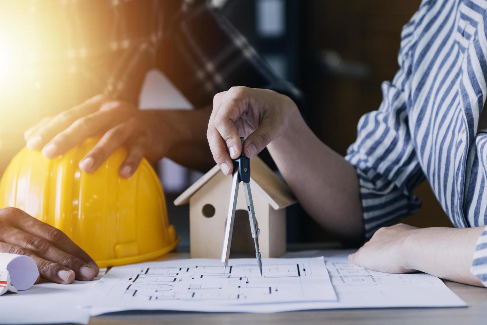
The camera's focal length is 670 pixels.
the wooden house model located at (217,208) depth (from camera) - 878 mm
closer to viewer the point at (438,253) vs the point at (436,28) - The point at (438,253)
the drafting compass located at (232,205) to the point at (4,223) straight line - 272 mm
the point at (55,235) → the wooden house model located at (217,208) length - 210 mm
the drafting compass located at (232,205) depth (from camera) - 725 mm
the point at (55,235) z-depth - 777 mm
